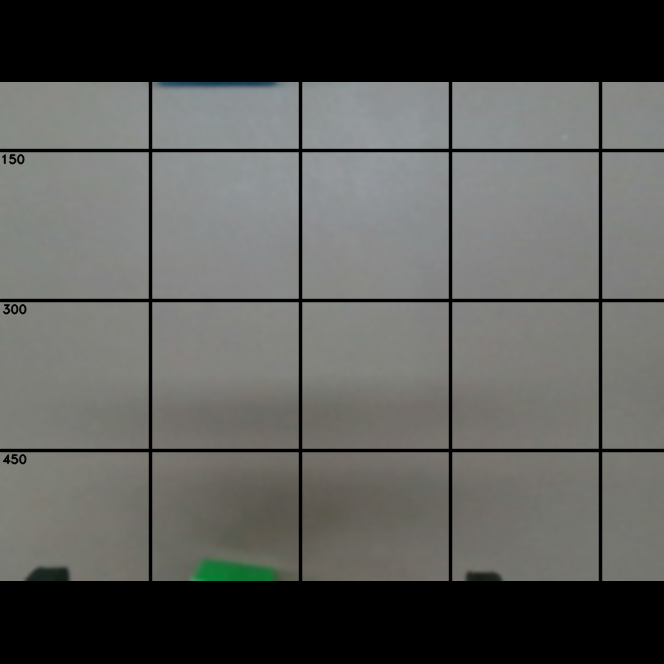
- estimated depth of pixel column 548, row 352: 53.6 cm
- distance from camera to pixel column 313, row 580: 56.0 cm
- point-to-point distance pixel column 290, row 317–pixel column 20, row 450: 25.2 cm
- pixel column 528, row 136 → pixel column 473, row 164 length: 4.6 cm
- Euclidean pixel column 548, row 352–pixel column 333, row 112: 25.2 cm
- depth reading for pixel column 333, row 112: 51.1 cm
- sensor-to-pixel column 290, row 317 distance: 53.1 cm
